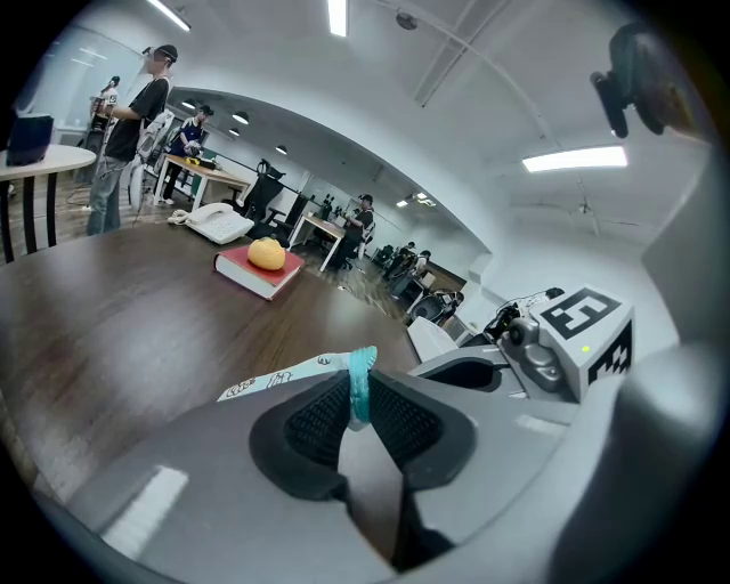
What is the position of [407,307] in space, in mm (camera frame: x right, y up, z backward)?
(1197, -471, -4153)

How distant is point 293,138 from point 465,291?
6.234 meters

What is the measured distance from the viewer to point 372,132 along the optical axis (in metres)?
2.132

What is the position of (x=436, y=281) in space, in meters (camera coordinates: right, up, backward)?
(1.922, 0.183, -4.084)

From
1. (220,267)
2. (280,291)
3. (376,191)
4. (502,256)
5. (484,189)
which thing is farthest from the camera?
(376,191)

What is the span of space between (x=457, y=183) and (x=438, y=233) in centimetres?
250.4

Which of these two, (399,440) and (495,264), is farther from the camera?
(495,264)

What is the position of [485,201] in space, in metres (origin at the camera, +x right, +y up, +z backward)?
(2.286, 1.586, -2.515)

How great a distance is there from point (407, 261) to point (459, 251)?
1376 mm

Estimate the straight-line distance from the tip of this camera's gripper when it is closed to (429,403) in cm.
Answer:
5.2

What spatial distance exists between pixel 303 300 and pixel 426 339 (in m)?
0.463

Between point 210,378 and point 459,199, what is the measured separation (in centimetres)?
345.1

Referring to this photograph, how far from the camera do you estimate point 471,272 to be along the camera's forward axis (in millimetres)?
3190

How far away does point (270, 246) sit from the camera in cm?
40.3

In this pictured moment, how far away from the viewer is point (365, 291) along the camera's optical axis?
3.535 meters

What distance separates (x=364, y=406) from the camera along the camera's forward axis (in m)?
0.098

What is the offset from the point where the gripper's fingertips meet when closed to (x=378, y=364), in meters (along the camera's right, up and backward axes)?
(0.040, -0.144, -0.312)

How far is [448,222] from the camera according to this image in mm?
4579

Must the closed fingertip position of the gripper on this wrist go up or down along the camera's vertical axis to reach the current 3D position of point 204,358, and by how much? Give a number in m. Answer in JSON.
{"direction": "down", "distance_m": 0.049}

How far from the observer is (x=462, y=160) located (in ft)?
7.407

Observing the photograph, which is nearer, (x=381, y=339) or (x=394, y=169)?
(x=381, y=339)

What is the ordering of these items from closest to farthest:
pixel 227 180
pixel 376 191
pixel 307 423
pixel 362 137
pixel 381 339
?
pixel 307 423
pixel 381 339
pixel 227 180
pixel 362 137
pixel 376 191

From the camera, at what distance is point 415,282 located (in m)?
4.185

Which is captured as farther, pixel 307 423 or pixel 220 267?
pixel 220 267

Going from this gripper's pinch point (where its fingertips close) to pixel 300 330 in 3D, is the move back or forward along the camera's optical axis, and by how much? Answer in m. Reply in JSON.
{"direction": "forward", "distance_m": 0.265}

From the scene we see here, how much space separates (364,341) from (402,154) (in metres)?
2.960

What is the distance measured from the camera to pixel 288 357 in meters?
0.290
